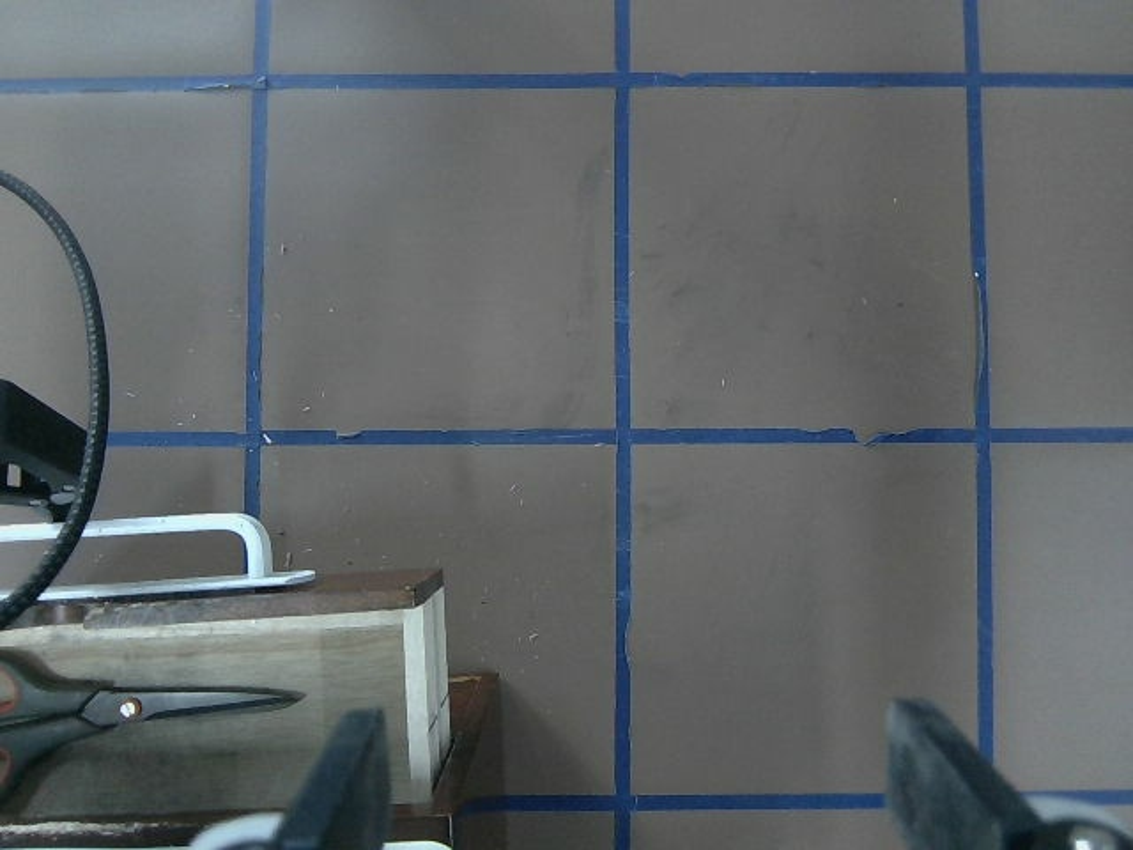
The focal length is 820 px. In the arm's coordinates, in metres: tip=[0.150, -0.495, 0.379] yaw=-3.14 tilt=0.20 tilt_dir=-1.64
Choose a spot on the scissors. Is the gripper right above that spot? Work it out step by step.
Scissors: at (48, 709)
Spot straight below the gripper: (587, 571)
Offset right in the image ≈ -0.231 m
Offset up in the image ≈ -0.038 m
Image right, in the arm's axes = (cos(yaw), sin(yaw)) = (cos(-3.14), sin(-3.14)) = (-1.000, -0.002)
Image up, in the arm's axes = (-sin(yaw), cos(yaw)) = (0.002, -1.000)
Move = offset right · image right + offset up · image up = -0.231 · (-1.000, -0.002) + (-0.038) · (0.002, -1.000) = (0.231, 0.038) m
Goal = tip + move = (0.150, -0.495) + (0.231, 0.038) = (0.381, -0.457) m
Distance to move = √(0.231² + 0.038²) = 0.234 m
Lined up (within 0.02 m)? 0.234 ≥ 0.02, so no
